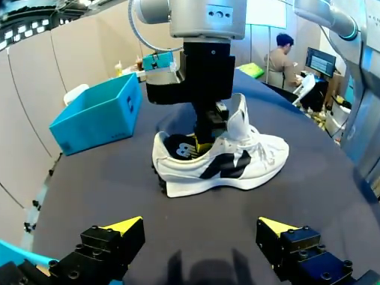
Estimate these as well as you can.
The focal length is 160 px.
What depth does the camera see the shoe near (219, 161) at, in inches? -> ~10.2 in
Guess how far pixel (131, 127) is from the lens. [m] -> ~0.491 m
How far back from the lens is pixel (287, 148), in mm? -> ~299 mm
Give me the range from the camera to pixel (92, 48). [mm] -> ~1857 mm
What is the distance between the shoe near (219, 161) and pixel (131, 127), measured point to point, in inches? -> ~13.5 in
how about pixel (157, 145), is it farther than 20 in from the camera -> nope
